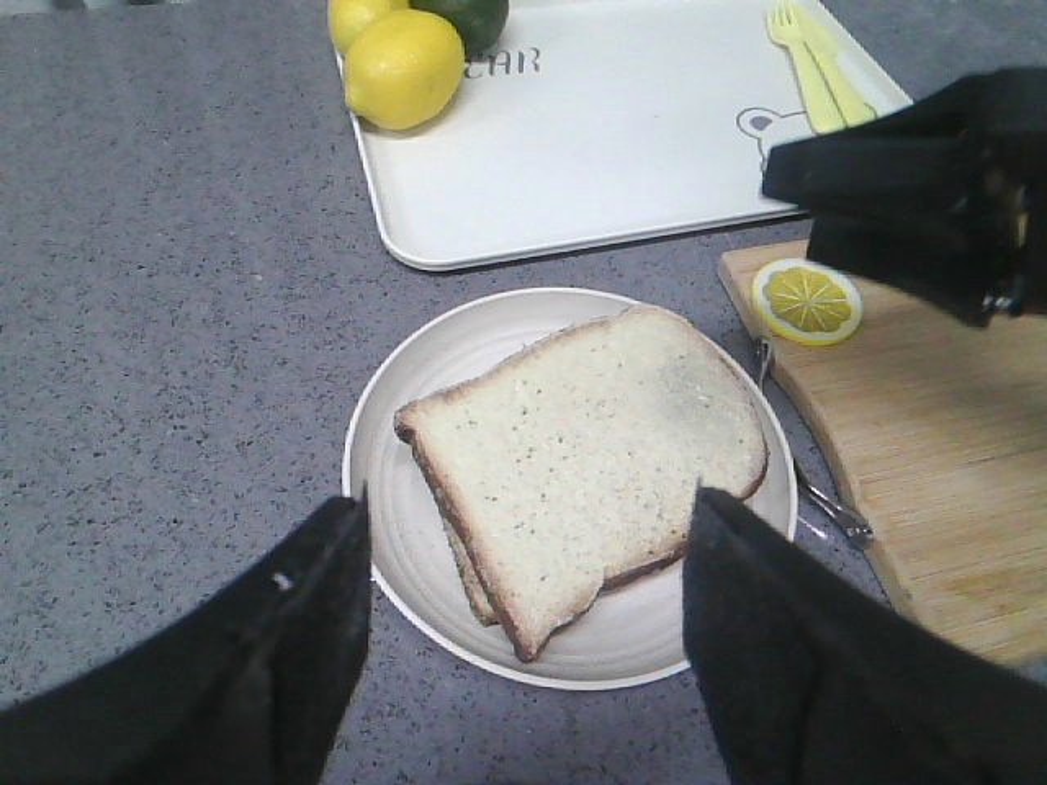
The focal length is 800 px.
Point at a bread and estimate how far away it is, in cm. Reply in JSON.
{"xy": [561, 458], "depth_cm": 34.3}
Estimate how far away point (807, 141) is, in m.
0.274
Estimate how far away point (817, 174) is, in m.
0.270
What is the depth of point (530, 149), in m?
0.516
